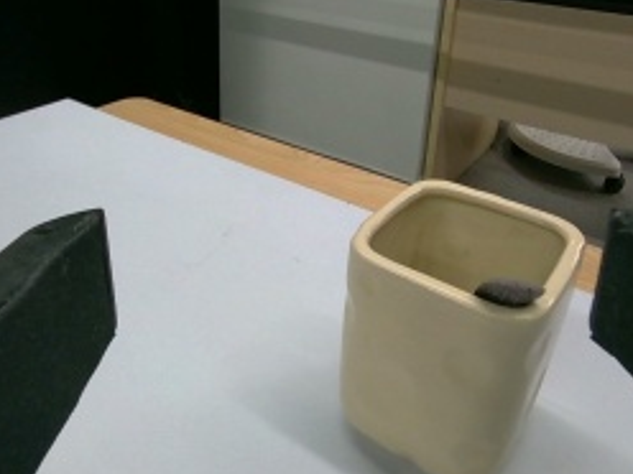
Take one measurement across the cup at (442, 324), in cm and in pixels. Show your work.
Actual size: about 12.2 cm
Edge pixels: (399, 454), (486, 195)
Size in the image = sqrt((486 - 399)^2 + (454 - 195)^2) = 273 px
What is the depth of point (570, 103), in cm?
131.0
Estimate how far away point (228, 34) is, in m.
1.843
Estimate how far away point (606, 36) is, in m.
1.201
